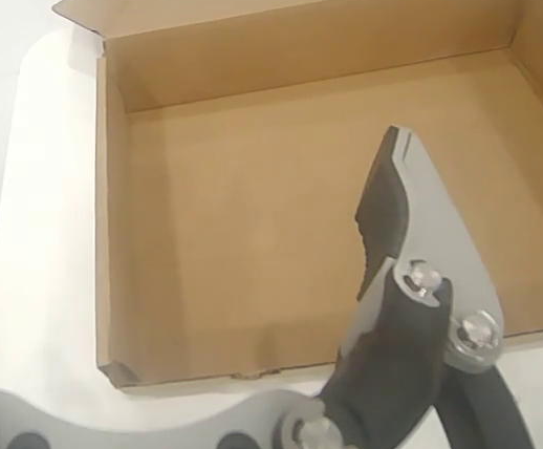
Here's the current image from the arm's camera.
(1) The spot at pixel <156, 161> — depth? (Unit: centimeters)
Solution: 37.1
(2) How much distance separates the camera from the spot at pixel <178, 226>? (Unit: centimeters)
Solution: 34.8
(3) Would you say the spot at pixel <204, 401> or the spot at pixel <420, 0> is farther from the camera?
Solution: spot at pixel <420, 0>
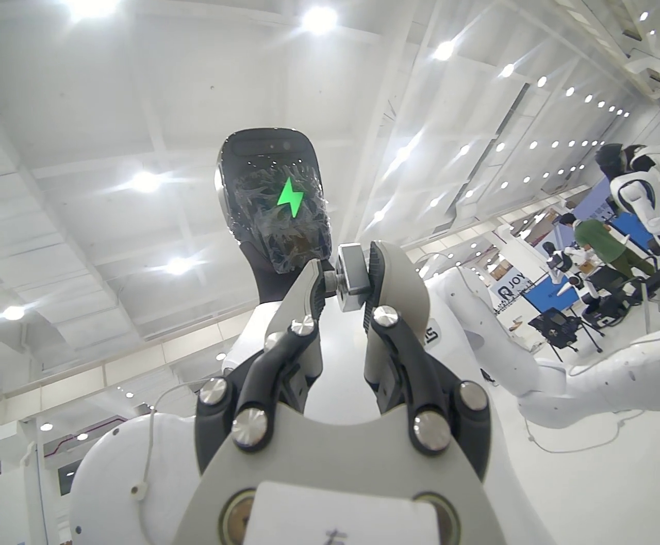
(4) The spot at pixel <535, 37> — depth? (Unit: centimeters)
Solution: 403.0
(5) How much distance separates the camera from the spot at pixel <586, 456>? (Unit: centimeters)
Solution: 157.1
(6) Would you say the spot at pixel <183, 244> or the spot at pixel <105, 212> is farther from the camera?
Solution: spot at pixel <183, 244>
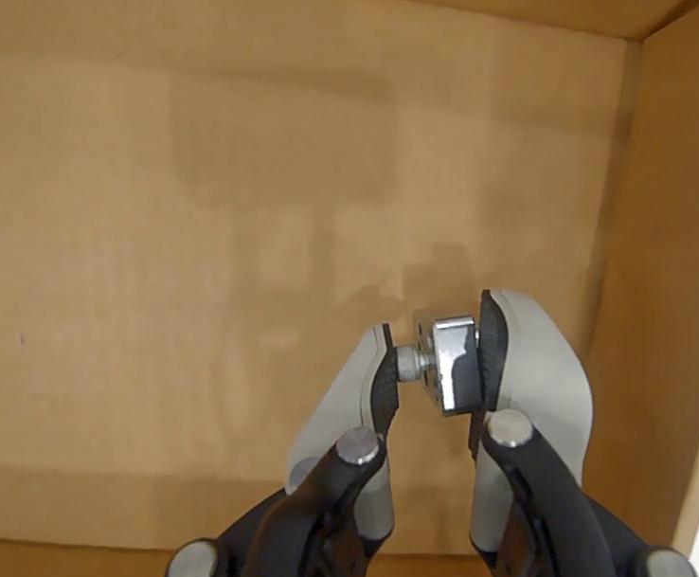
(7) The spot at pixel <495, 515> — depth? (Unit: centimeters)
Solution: 8.1
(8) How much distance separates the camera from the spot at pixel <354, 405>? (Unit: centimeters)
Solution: 10.1
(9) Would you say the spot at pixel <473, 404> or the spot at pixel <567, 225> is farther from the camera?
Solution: spot at pixel <567, 225>
